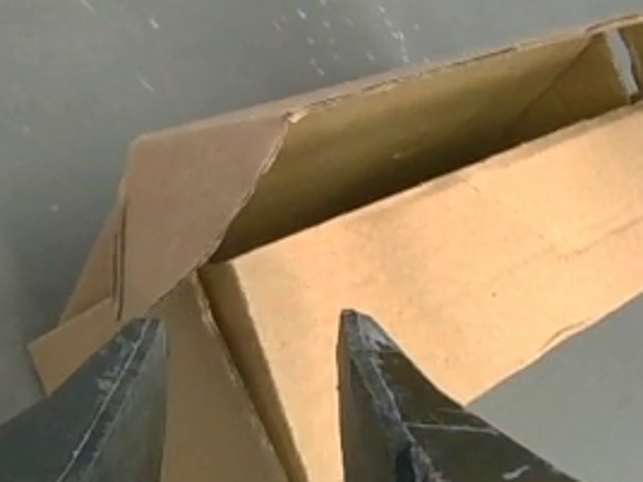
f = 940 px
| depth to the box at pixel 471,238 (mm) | 220 |
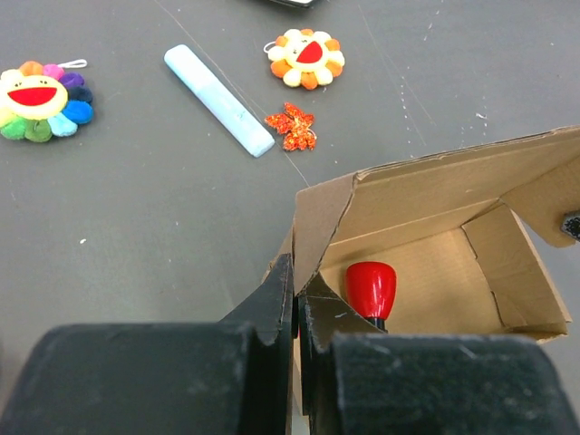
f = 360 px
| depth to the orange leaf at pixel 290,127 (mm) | 296 |
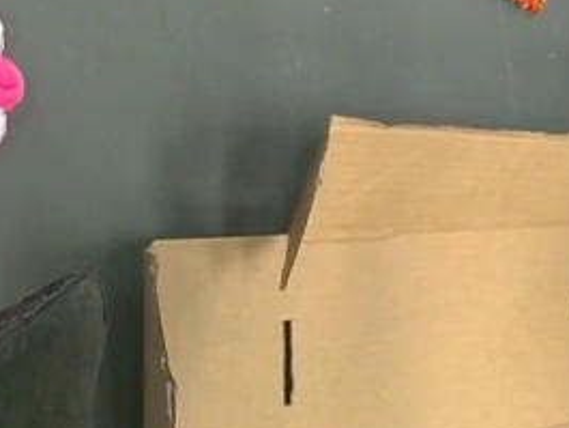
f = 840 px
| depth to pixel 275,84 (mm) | 314 |
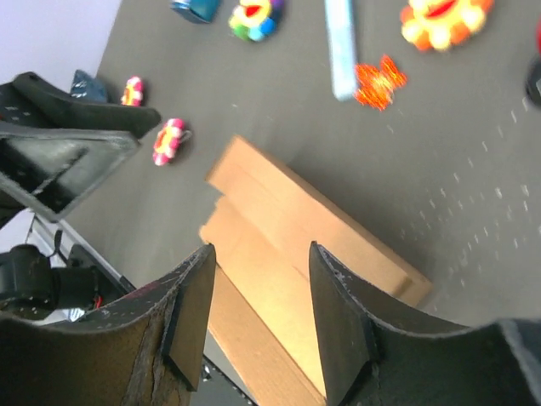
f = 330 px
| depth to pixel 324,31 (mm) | 357 |
